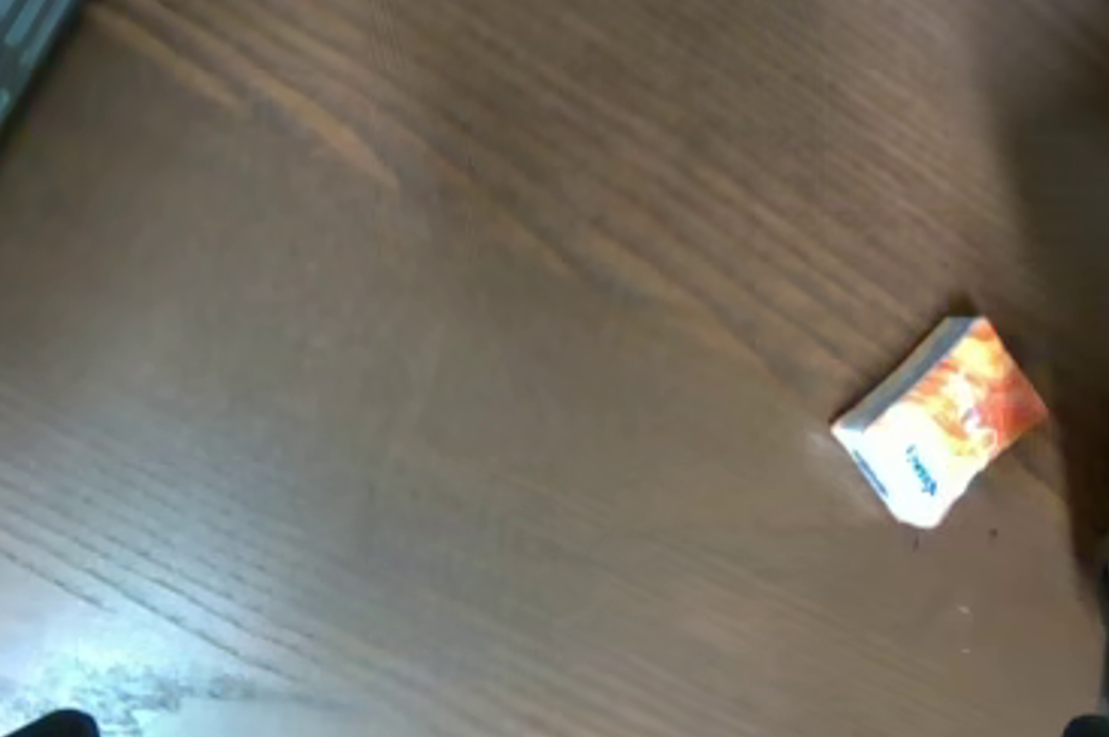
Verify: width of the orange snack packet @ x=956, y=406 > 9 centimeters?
nope

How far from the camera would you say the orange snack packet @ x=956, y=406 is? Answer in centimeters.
The orange snack packet @ x=956, y=406 appears at a camera distance of 38.3 centimeters.

